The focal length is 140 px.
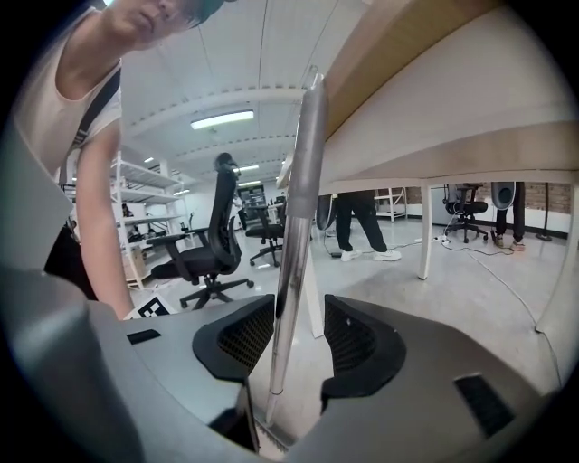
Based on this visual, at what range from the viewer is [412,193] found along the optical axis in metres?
2.64

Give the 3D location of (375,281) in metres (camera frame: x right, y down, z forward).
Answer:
(0.624, 0.395, 0.931)

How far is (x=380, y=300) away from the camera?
0.73 metres

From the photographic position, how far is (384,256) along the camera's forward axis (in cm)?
121.8

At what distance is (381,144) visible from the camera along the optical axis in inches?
3.39

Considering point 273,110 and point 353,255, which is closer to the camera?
point 353,255

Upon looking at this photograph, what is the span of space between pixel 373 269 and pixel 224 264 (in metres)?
1.19

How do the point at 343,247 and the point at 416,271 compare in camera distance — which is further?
the point at 343,247

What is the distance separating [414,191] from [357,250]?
8.651ft

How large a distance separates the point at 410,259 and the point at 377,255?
0.33m

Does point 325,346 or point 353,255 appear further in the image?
point 353,255

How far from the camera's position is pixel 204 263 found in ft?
2.34

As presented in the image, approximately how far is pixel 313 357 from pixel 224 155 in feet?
4.02

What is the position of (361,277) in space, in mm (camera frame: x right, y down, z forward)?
(553, 389, 1042)

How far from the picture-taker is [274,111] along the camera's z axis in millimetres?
2460

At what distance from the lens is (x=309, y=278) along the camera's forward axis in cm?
52.1

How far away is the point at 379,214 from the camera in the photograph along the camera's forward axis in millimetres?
3176

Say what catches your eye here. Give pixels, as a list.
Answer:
- handle (295,225)
